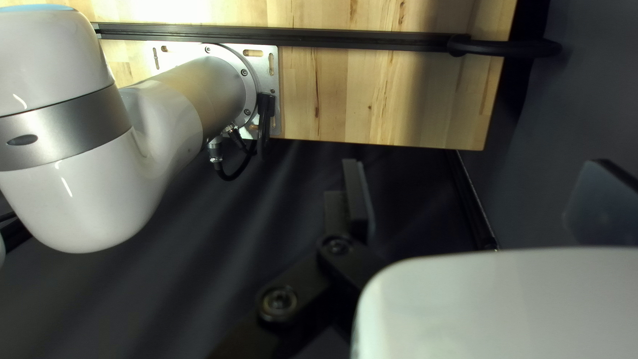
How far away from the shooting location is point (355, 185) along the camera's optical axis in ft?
0.407

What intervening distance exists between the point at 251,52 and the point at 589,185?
441 millimetres

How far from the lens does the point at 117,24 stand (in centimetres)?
50.6

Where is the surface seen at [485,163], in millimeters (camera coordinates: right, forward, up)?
(319, 715, 30)

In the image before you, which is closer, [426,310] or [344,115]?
[426,310]

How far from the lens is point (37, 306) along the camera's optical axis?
53.0 centimetres

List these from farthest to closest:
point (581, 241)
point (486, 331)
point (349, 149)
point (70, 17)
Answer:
point (349, 149) > point (70, 17) > point (581, 241) > point (486, 331)

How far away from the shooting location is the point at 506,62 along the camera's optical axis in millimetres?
616

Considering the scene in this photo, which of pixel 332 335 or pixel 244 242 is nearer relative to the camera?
pixel 332 335

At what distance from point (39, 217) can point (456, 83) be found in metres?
0.460

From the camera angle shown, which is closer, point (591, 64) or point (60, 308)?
point (591, 64)

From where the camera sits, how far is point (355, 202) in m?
0.116

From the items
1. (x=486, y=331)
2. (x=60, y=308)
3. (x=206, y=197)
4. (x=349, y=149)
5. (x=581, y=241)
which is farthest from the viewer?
(x=349, y=149)

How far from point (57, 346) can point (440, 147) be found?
22.59 inches

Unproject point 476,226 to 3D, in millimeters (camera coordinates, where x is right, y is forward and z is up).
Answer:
(293, 696, -87)

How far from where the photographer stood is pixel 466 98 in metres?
0.485

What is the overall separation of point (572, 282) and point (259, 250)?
618mm

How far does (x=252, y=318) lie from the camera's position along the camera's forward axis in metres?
0.093

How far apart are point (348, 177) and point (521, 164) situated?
0.543m

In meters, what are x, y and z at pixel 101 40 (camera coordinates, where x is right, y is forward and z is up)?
(-0.307, 0.522, 0.197)

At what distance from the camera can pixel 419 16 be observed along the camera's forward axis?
450mm

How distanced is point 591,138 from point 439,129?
17.0 cm

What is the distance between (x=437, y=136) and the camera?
1.688 ft
